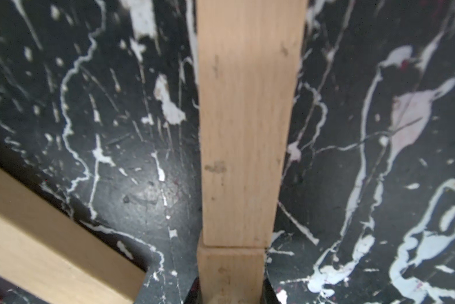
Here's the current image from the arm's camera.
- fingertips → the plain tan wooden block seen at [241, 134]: 74 millimetres
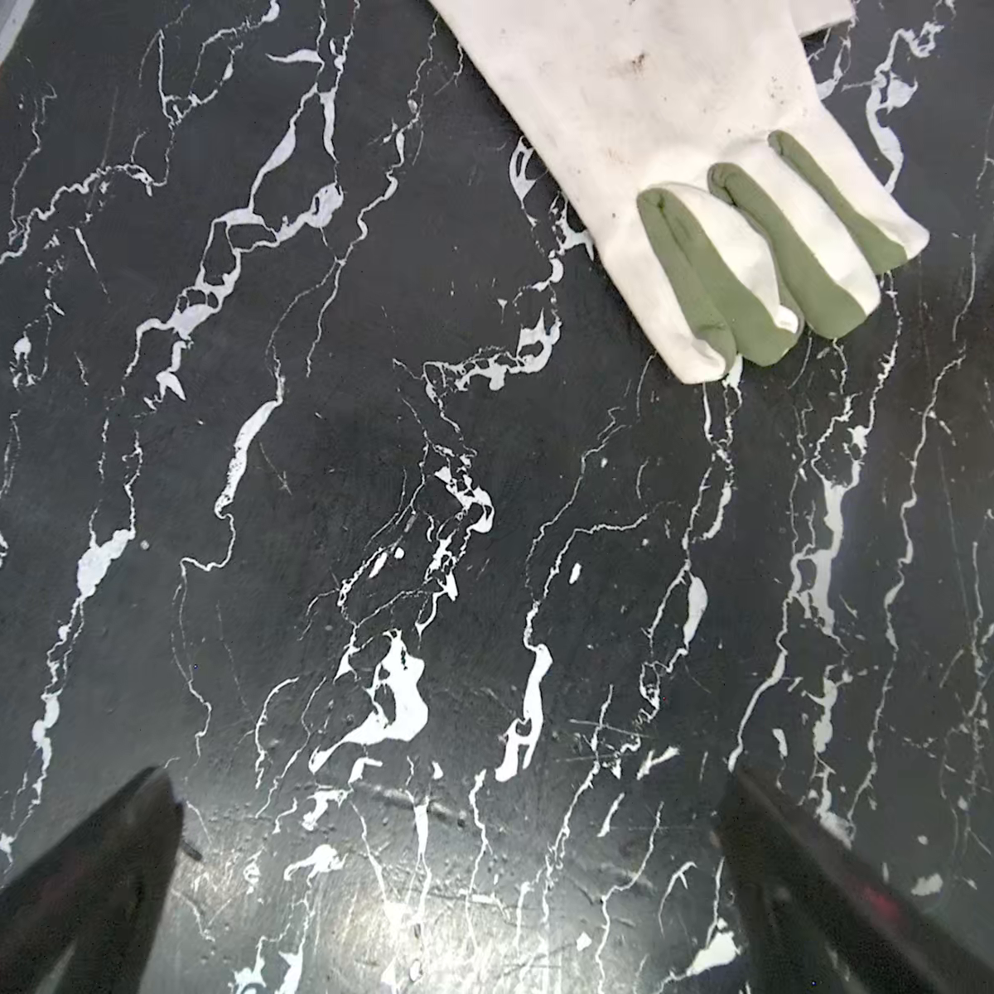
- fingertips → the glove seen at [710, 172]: 267 millimetres
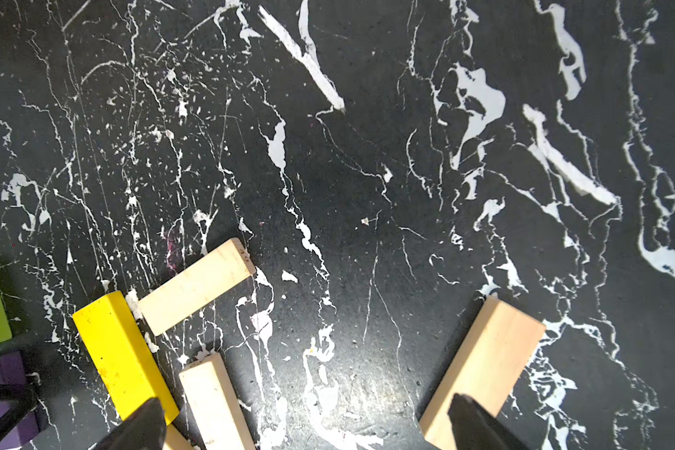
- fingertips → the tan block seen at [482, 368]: 130 millimetres
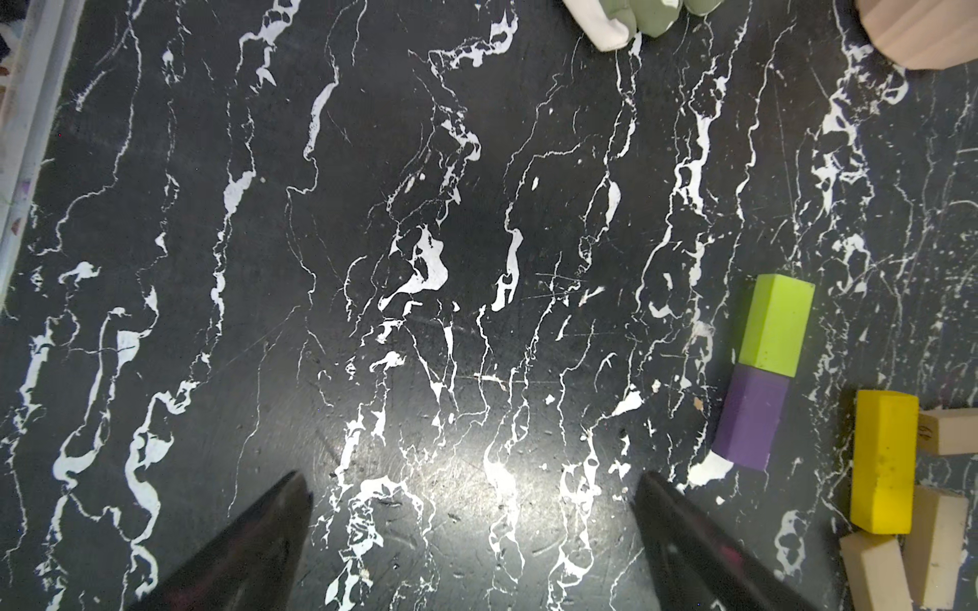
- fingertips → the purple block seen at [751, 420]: 223 millimetres
